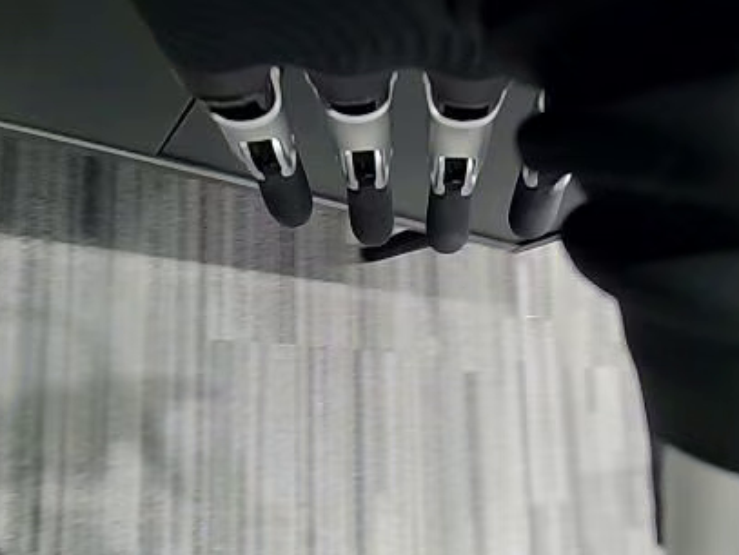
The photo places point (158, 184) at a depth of 63.6 cm.
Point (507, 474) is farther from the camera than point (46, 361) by 28.0 cm.
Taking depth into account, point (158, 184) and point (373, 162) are 52.1 cm apart.
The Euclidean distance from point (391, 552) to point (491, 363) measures 30.7 cm.
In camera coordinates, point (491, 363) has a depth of 85.3 cm.
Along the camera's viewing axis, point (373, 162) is 16.9 cm out.
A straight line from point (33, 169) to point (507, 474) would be 70.9 cm long.
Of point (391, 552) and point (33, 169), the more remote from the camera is point (391, 552).
